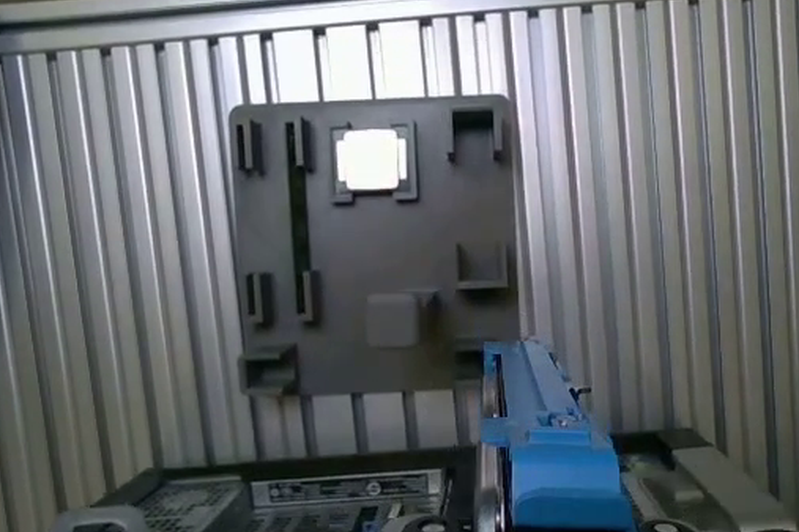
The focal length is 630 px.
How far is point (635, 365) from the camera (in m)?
0.47
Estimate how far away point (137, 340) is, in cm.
46.4
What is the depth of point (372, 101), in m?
0.45
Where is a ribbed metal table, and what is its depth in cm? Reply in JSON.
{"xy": [765, 229], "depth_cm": 46.7}
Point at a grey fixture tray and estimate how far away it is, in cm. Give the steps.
Pixel: (372, 251)
Edge pixels: (367, 102), (376, 393)
Span in pixels = √((376 - 367)² + (393 - 102)²) = 291 px
True span ≈ 21.3 cm
Depth = focal length × true span / span in pixels = 630 × 21.3 / 291 = 46.1 cm
